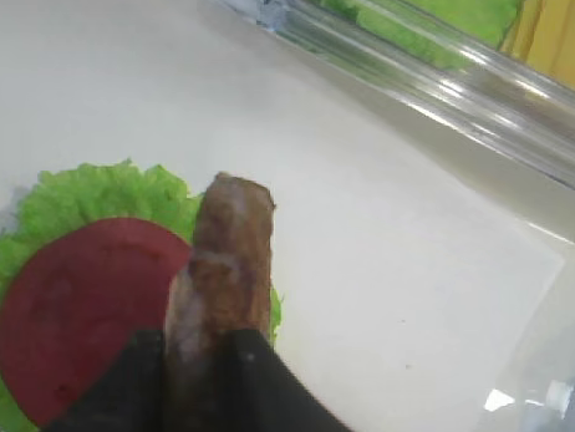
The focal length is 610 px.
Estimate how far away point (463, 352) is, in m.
0.266
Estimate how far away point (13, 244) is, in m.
0.221
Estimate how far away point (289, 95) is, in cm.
26.7
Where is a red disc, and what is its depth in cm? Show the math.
Location: (92, 288)
Edge pixels: (0, 373), (169, 231)
Size in the image = √((169 - 0)² + (373 - 231)²) = 221 px
Actual size ≈ 7.8 cm
Distance from the camera = focal length · actual size / size in the image = 610 · 7.8 / 221 = 21.5 cm
